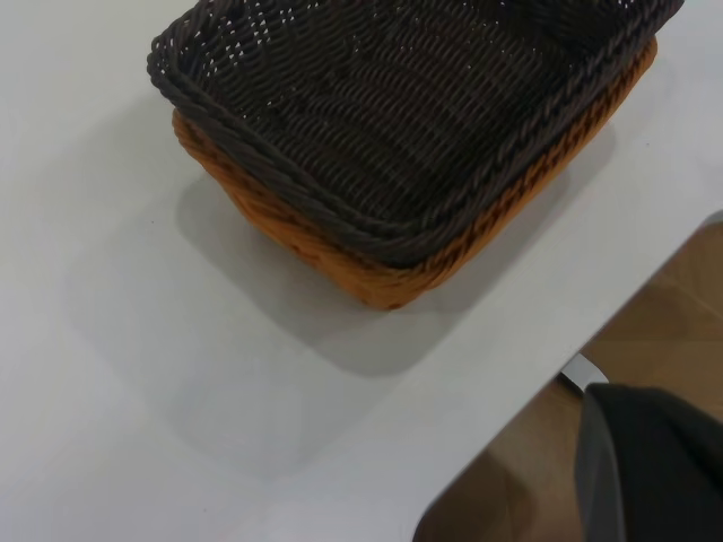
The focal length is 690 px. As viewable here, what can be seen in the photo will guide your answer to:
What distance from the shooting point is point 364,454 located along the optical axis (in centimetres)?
36.0

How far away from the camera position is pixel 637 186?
44.6 cm

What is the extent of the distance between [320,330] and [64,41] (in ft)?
0.877

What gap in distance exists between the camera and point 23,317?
38.0 centimetres

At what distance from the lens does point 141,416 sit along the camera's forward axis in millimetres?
361

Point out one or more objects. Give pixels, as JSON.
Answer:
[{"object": "wooden floor", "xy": [508, 484]}]

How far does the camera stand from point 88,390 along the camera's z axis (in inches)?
14.38

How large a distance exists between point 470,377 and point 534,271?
0.262 ft

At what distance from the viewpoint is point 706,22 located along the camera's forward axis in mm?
515

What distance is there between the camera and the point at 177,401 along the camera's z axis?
1.198ft

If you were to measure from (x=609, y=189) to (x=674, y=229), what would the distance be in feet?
0.153

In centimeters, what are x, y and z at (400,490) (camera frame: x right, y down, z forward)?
(1.6, 10.7, 35.3)

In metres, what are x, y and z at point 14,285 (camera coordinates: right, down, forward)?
(-0.197, 0.002, 0.388)

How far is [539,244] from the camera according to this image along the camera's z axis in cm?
42.3

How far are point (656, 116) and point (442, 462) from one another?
11.07 inches
